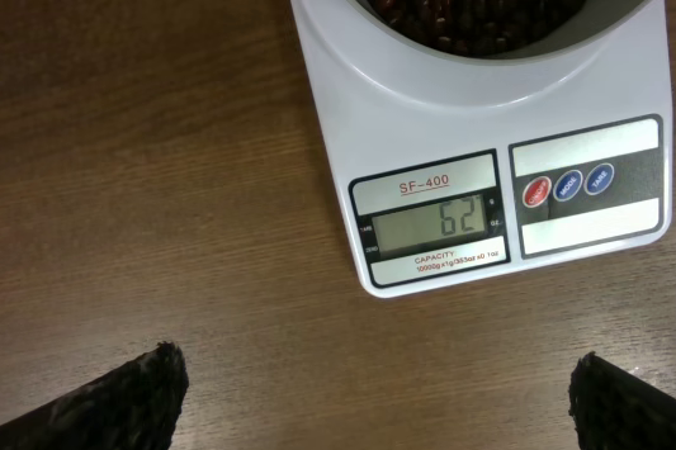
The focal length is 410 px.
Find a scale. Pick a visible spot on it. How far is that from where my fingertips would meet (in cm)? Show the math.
Where the fingertips would meet: pixel (382, 374), depth ≈ 9.5 cm
Scale: pixel (500, 154), depth ≈ 18.4 cm
Ahead = object depth − fingertip depth = 18.4 − 9.5 = 8.9 cm
Right of the fingertips ≈ 5.2 cm
Down from the fingertips ≈ -6.7 cm
Total distance = √(ahead² + right² + down²) = √(8.9² + 5.2² + (-6.7)²) = 12.3 cm
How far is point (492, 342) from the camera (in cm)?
22.4
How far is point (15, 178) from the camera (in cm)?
21.3
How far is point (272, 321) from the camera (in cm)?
22.5
